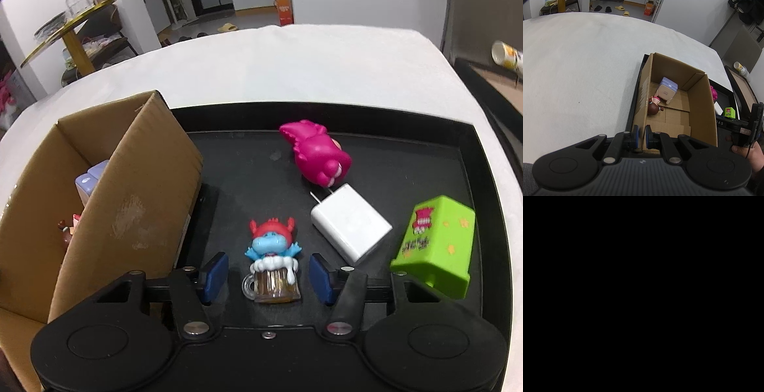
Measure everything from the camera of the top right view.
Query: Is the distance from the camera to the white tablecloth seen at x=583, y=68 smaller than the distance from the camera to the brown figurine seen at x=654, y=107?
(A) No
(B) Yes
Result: (A)
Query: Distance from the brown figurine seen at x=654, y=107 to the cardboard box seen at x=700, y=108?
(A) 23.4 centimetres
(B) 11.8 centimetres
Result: (B)
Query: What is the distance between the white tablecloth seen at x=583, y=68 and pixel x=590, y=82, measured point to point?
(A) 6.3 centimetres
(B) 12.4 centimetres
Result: (A)
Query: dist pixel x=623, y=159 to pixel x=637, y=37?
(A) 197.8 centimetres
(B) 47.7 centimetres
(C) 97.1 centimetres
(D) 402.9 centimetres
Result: (B)
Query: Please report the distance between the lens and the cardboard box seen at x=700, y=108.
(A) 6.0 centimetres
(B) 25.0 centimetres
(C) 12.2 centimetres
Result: (B)
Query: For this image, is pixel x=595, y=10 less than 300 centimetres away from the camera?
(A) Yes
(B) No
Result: (A)
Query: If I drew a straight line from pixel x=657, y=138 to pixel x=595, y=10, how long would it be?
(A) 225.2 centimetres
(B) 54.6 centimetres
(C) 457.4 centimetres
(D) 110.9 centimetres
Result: (A)
